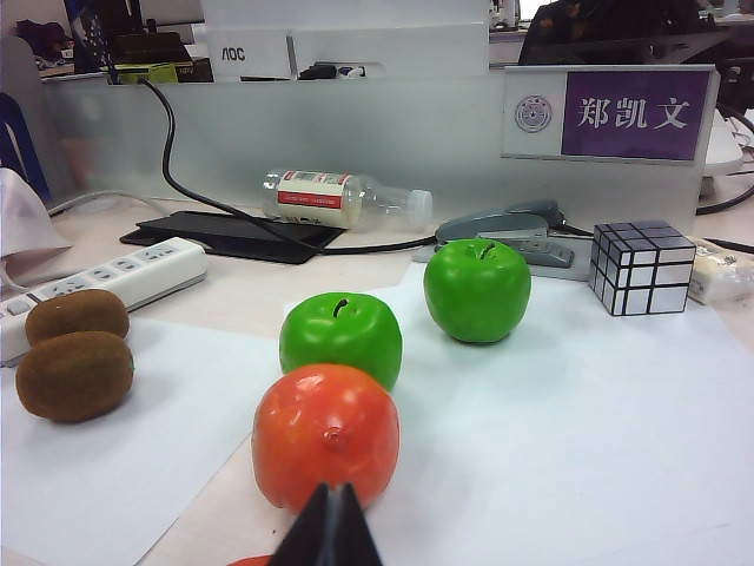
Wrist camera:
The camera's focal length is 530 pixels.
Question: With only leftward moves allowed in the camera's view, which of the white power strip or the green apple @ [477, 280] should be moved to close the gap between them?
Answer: The green apple.

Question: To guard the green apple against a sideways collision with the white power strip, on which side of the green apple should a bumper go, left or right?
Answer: Left.

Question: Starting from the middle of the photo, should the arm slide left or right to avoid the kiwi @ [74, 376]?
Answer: Right.

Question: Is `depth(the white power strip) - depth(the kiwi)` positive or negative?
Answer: Positive.

